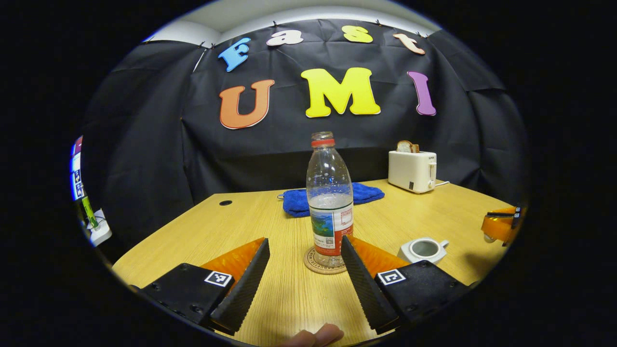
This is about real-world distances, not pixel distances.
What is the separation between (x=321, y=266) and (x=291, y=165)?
49.8cm

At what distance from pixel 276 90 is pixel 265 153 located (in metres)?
0.346

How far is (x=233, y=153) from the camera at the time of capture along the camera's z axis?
63.0 cm

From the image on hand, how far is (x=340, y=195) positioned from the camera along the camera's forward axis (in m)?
0.179

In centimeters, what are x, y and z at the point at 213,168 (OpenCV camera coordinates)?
(-46.8, -4.7, 66.2)

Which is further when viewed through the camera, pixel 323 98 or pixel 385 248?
pixel 323 98

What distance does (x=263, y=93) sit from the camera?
60.2 cm

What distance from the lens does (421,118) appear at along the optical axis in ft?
1.826

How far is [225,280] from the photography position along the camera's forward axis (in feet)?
0.201

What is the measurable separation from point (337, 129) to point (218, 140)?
54.4 centimetres

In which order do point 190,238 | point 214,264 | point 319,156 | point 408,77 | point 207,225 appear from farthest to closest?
point 408,77 → point 207,225 → point 190,238 → point 319,156 → point 214,264

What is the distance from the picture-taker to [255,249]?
0.385ft

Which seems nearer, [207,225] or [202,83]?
[207,225]

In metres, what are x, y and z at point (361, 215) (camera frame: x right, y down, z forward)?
(0.137, 0.109, 0.361)

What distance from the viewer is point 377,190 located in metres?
0.468

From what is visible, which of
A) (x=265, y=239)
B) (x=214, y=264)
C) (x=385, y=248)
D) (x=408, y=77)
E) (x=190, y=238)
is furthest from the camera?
(x=408, y=77)

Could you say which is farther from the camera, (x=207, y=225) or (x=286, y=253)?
(x=207, y=225)

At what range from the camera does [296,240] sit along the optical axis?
28.5 cm

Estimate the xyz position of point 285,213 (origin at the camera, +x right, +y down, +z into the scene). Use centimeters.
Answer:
(-6.4, 11.7, 42.6)

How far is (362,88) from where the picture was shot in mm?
559

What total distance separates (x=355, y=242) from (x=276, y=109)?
0.654 metres

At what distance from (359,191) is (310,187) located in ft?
1.088

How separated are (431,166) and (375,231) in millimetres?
347
